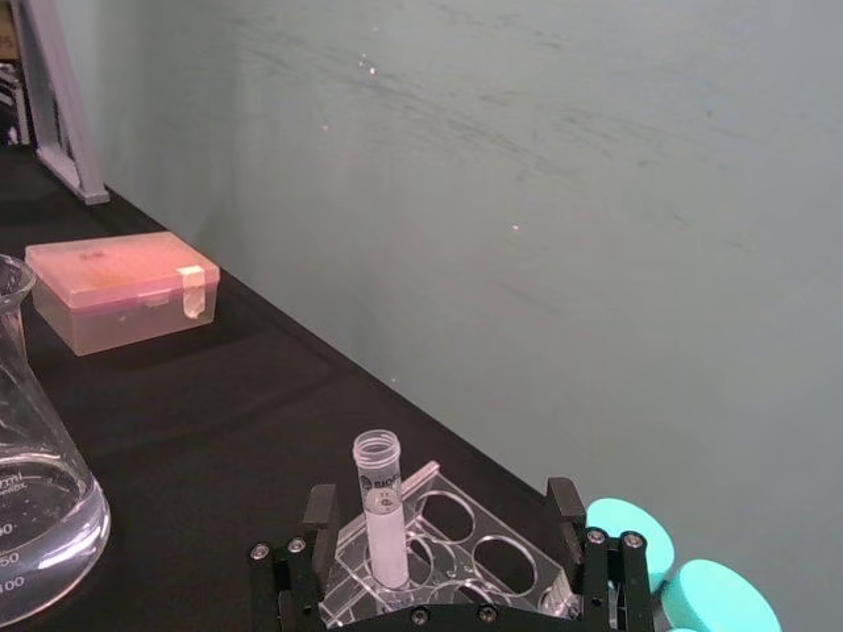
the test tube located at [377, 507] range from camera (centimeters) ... 20.5
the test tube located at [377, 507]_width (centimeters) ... 1.6
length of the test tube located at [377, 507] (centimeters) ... 6.8
